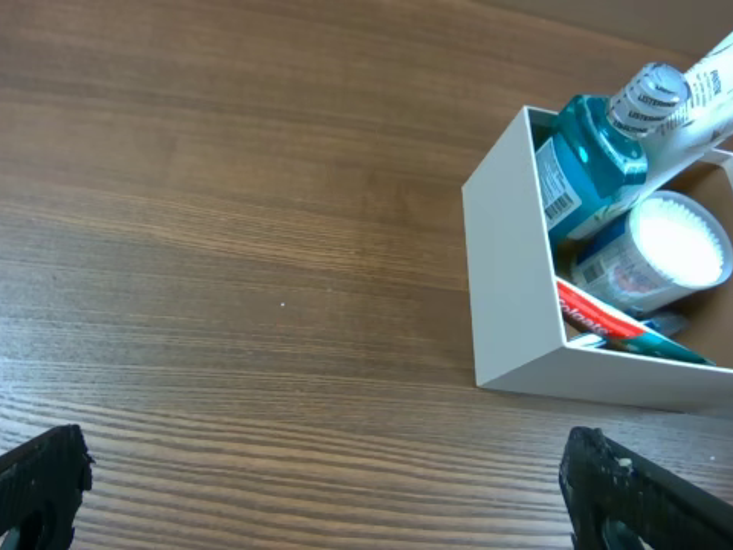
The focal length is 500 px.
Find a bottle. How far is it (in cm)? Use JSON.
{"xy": [591, 159], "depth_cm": 31.9}
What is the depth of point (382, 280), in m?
0.39
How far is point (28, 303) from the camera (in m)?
0.32
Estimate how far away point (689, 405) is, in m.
0.37
